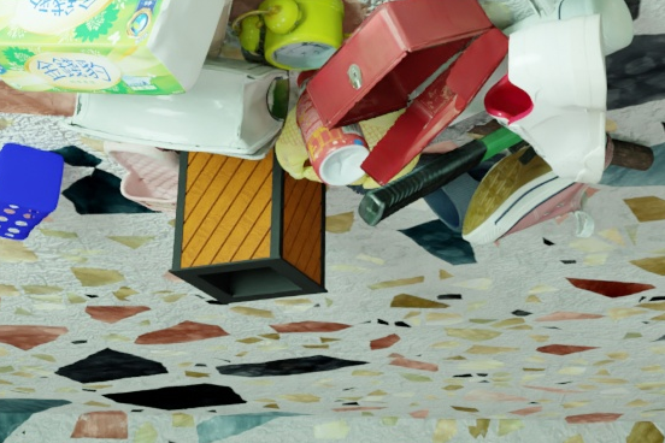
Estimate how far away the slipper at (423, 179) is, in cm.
138.8
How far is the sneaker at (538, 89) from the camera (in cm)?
100.7
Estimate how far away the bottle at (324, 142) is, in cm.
113.2
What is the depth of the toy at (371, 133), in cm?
122.7
